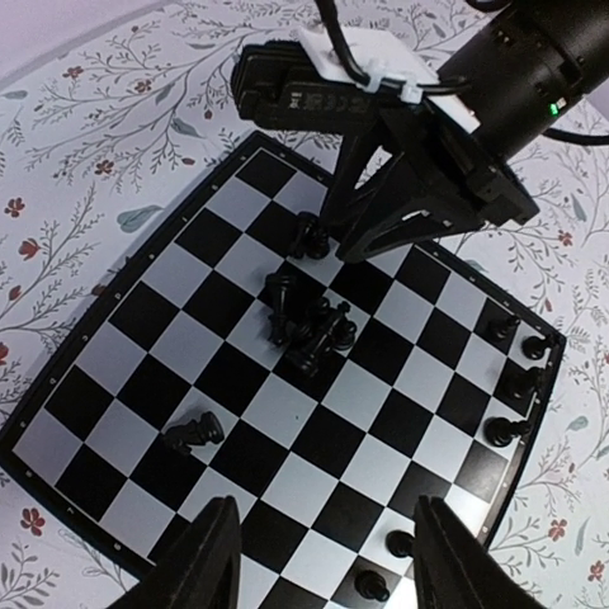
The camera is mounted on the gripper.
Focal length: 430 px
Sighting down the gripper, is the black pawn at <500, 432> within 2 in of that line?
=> No
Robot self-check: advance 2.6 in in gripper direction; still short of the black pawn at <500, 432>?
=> Yes
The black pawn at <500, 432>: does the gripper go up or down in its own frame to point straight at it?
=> Down
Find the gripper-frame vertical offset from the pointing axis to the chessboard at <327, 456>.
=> Down 3.5 in
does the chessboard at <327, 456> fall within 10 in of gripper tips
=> Yes
